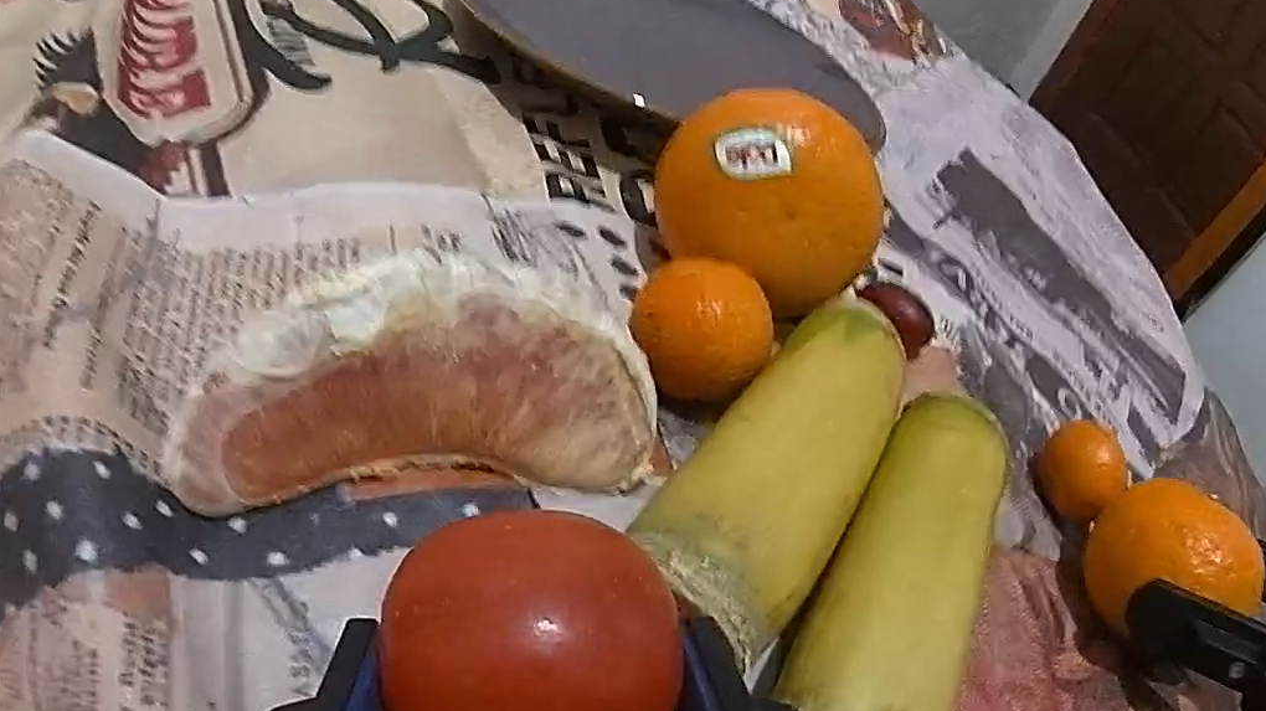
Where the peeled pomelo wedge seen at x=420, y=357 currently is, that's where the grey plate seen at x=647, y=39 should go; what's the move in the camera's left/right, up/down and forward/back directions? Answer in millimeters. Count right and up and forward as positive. [-74, -167, -160]
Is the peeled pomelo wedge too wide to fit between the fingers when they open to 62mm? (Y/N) N.
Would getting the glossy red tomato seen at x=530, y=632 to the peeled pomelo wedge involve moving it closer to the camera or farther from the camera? farther
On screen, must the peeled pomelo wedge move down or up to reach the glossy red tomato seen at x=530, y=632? down
